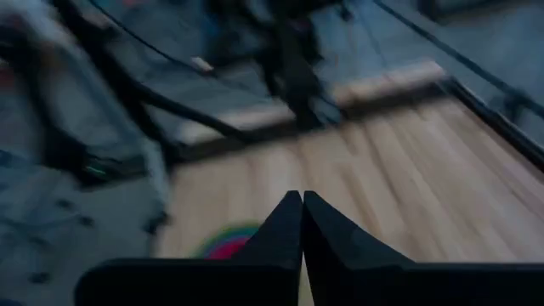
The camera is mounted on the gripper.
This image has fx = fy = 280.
Q1. I need to know if the spot at (344, 137) is closer than 100 centimetres to the camera. Reply YES or NO.
A1. YES

Q2. How far is the spot at (411, 53) from me, looking through this camera (centimeters)? Leave out the unit.
A2. 236.3

Q3. Which would the camera see as farther away: the spot at (291, 246) or the spot at (521, 142)?
A3. spot at (521, 142)

Q4. What's the range from the camera to the spot at (151, 145) (centimeters)? Leave out the unit.
A4. 64.5

Q5. How far off is the spot at (411, 53) from the spot at (304, 169) (centimeters)? Leave out the unit.
A5. 228.0

